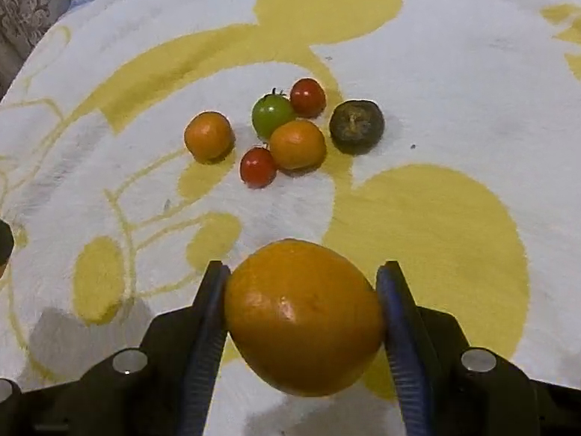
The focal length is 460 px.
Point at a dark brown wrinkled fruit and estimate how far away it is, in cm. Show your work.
Location: (357, 124)
Opposite edges: (329, 127), (383, 127)
Size in the image = 383 - 329 = 54 px
Physical size ≈ 3.9 cm
Depth = focal length · physical size / size in the image = 460 · 3.9 / 54 = 33.2 cm
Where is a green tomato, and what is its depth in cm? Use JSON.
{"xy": [274, 111], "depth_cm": 33.8}
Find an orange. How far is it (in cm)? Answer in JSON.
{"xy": [303, 312], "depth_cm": 9.8}
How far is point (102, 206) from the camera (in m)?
0.364
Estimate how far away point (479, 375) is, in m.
0.072
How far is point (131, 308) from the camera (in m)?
0.306
